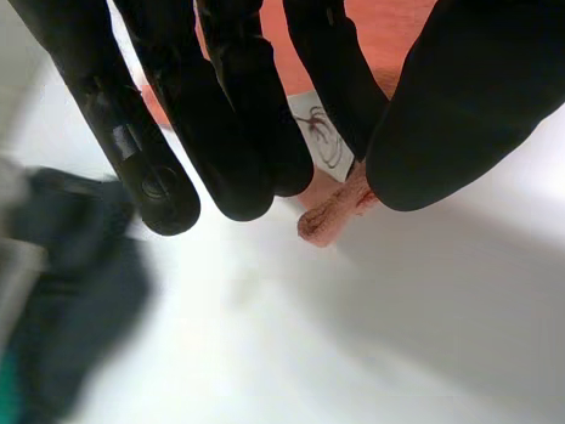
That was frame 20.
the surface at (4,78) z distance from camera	676 mm.
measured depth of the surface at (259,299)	285 mm.
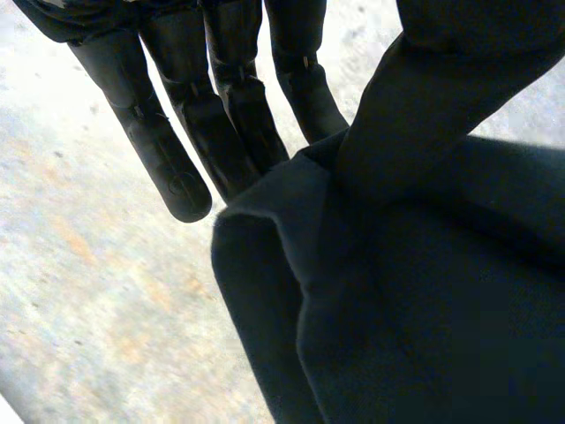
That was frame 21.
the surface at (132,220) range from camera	597 mm.
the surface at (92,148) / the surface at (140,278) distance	250 mm.
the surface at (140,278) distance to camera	581 mm.
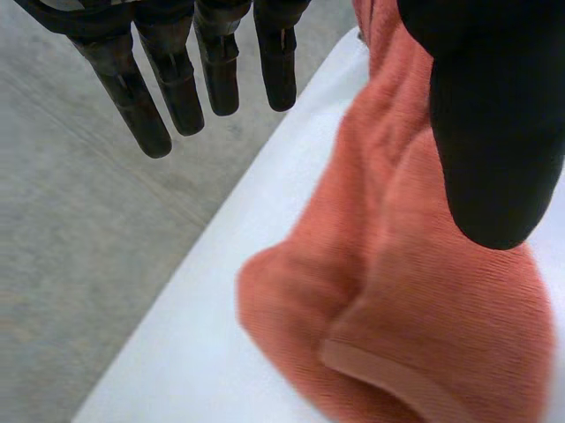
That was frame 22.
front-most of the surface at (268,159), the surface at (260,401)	The surface at (260,401).
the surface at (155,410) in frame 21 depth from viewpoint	547 mm.
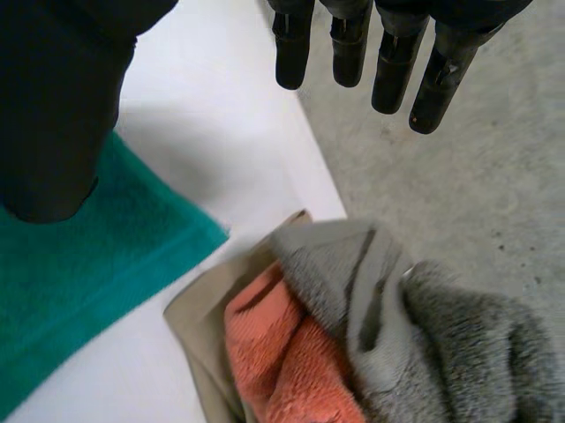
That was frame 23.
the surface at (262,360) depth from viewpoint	174 mm.
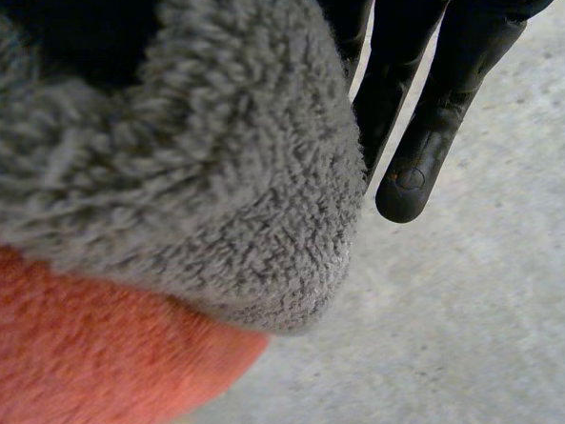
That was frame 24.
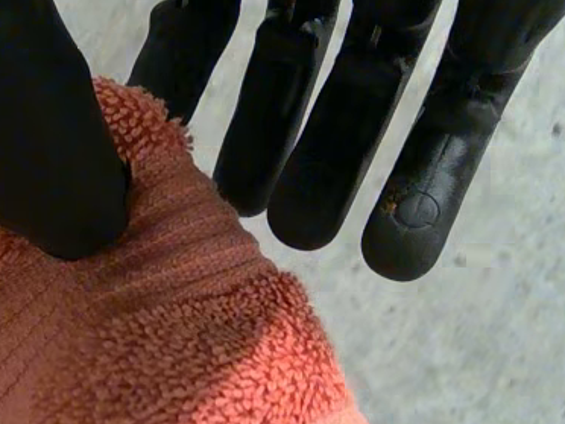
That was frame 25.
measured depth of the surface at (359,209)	587 mm.
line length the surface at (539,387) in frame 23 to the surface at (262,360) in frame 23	119 mm.
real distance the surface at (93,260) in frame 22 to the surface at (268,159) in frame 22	370 mm.
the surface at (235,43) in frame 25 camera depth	603 mm.
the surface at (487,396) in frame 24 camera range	547 mm.
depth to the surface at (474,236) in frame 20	225 mm.
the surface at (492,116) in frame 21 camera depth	699 mm.
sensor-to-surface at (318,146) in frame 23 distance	578 mm.
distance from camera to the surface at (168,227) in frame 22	672 mm.
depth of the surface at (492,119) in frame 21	698 mm.
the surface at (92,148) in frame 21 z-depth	614 mm.
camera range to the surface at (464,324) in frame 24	536 mm.
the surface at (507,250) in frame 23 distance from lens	532 mm.
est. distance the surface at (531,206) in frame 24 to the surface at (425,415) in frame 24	341 mm.
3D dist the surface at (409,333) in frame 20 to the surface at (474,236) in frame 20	56 mm.
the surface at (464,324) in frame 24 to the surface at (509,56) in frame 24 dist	380 mm.
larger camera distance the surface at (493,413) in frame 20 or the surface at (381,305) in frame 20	The surface at (381,305) in frame 20.
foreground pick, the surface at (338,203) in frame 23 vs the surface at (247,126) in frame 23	The surface at (247,126) in frame 23.
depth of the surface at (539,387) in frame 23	138 mm.
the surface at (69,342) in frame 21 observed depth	553 mm.
